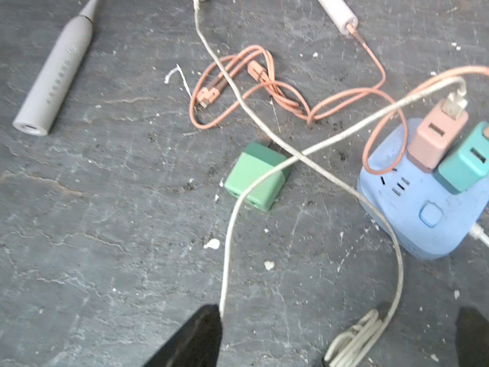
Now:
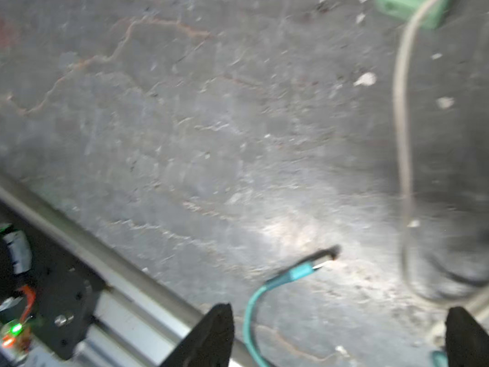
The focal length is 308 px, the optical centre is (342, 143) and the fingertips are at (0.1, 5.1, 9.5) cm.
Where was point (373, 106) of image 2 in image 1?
[214, 266]
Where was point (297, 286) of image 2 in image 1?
out of view
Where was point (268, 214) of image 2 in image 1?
out of view
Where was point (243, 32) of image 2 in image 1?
[117, 196]
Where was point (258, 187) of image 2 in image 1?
[89, 344]
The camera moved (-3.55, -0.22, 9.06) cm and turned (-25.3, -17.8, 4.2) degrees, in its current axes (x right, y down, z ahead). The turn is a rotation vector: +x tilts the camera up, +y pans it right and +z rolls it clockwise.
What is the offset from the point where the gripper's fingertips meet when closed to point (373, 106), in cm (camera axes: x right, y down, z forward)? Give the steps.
In image 1: (214, 266)
Lens distortion: small
With the camera's turn undone = (214, 266) rotated by (25.3, 17.8, -4.2) degrees = (326, 124)
Disparity in x = 326 − 373 = -47 px
Pixels from centre = 326 − 342 = -16 px
Depth = (focal length × move right − pixels from centre × move ahead) ÷ disparity = (308 × (-3.55) − (-16) × 9.06) ÷ (-47) = (-1093.4 − (-144.96)) ÷ (-47) = -948.44 ÷ (-47) = 20.2 cm
Right of the camera = (x − centre x) × depth ÷ focal length = (373 − 342) × 20.2 ÷ 308 = 2.0 cm
Down from the camera = (y − centre y) × depth ÷ focal length = (106 − 143) × 20.2 ÷ 308 = -2.4 cm
From the fingertips = (right, down, depth) − fingertips = (2.0, -2.4, 20.2) − (0.1, 5.1, 9.5) = (1.9, -7.5, 10.7) cm
Between the fingers? no
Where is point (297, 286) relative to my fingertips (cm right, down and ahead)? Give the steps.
In image 1: out of view, so can't triangulate
Depth ≈ 20.7 cm
Right of the camera ≈ -3.0 cm
Down from the camera ≈ 8.9 cm
From the fingertips = (right, down, depth) − fingertips = (-3.0, 8.9, 20.7) − (0.1, 5.1, 9.5) = (-3.1, 3.8, 11.2) cm
Between the fingers? no
